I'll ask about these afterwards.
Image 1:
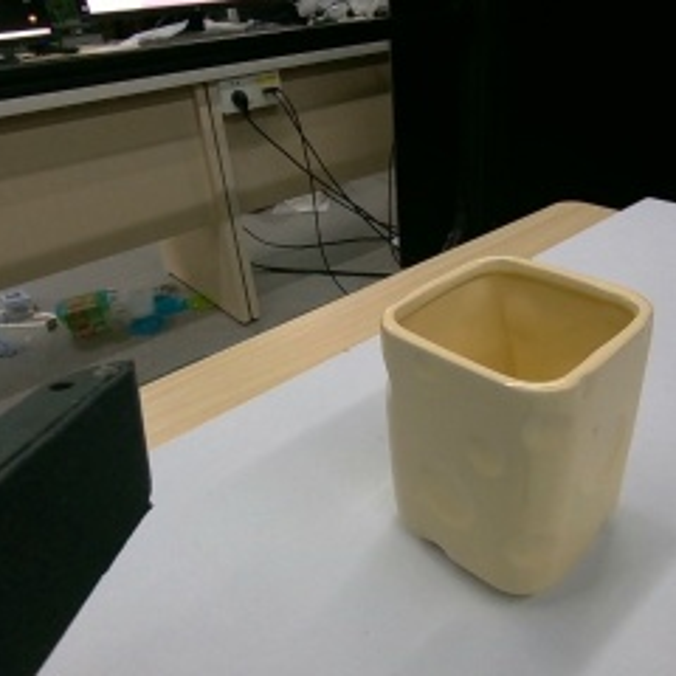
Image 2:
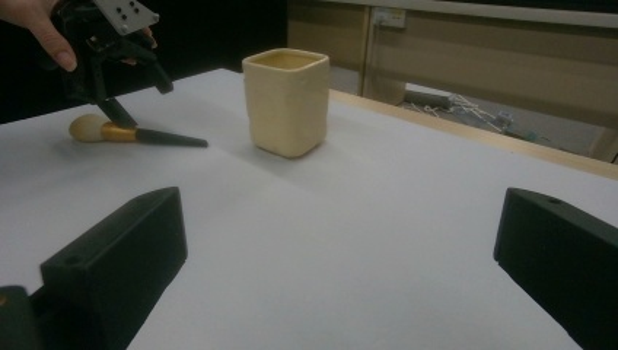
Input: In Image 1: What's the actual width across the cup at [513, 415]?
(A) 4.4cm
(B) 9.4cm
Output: B
